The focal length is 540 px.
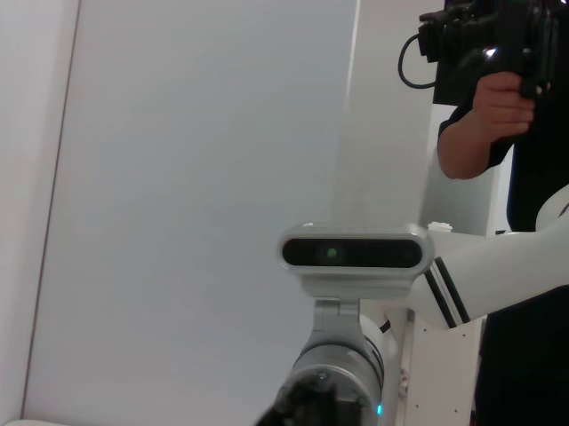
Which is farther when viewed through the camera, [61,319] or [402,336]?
[402,336]

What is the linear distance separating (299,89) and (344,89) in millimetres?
63

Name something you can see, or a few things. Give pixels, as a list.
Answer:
- person [498,98]

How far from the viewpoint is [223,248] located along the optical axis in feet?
2.481

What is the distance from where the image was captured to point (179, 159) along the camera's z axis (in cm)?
76.6

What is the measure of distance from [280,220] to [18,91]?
36.8 cm

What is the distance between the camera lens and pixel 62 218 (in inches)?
30.47

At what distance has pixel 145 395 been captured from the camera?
0.756 m

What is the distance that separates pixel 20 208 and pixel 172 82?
26.3 cm

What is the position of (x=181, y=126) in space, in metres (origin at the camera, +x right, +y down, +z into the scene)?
(-0.137, -0.127, 0.767)

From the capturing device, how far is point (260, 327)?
75.1 cm

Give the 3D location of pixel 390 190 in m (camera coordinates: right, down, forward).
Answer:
(0.300, -0.068, 1.453)

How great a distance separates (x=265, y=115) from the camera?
755 mm

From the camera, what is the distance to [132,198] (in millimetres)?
769

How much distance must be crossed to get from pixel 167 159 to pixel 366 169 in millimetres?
715

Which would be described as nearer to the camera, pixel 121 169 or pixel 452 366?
pixel 121 169

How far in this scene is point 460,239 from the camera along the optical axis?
6.023 ft
